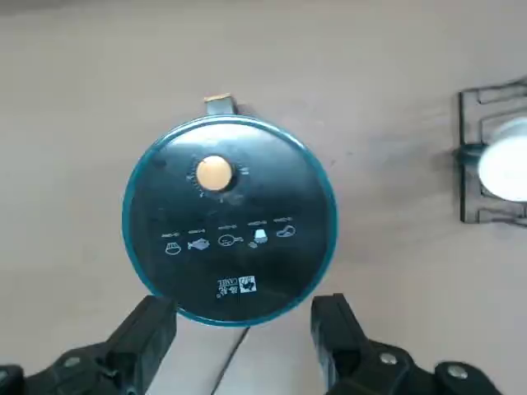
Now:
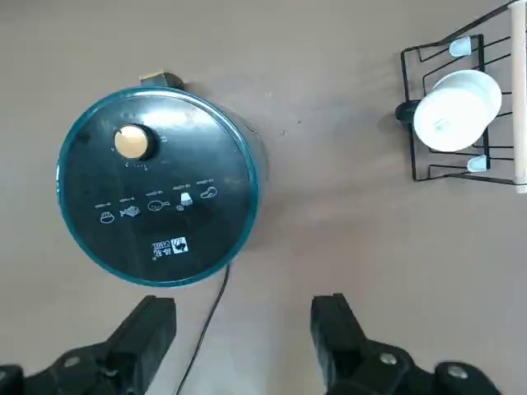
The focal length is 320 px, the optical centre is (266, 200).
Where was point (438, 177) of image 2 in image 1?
[487, 221]
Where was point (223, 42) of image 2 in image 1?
[280, 68]
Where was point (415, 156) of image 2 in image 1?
[465, 199]
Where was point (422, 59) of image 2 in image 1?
[480, 102]
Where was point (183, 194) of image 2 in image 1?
[258, 231]
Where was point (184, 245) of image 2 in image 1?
[253, 285]
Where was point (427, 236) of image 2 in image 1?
[471, 281]
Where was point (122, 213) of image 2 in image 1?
[190, 245]
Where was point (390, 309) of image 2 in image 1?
[426, 354]
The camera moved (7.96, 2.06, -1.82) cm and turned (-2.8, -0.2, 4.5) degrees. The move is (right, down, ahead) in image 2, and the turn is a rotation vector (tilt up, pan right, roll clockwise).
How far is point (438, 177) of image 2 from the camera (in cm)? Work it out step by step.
Same point in image 1: (487, 221)
Lens distortion: small
Without the rotation = (487, 221) rotated by (2.8, 0.2, -4.5) degrees = (489, 188)
Shift in x = 489 - 438 = 51 px
Pixels from centre = 489 - 266 = 223 px
Depth = (focal length * move right - pixels from centre * move ahead) / shift = (320 * 7.96 - 223 * (-1.82)) / 51 = (2547.2 - (-405.86)) / 51 = 2953.06 / 51 = 57.9 cm
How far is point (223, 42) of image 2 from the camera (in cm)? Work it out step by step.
Same point in image 1: (280, 68)
Lens distortion: small
Without the rotation = (280, 68) rotated by (2.8, 0.2, -4.5) degrees = (270, 49)
Shift in x = 270 - 223 = 47 px
Pixels from centre = 270 - 266 = 4 px
Depth = (focal length * move right - pixels from centre * move ahead) / shift = (320 * 7.96 - 4 * (-1.82)) / 47 = (2547.2 - (-7.28)) / 47 = 2554.48 / 47 = 54.4 cm
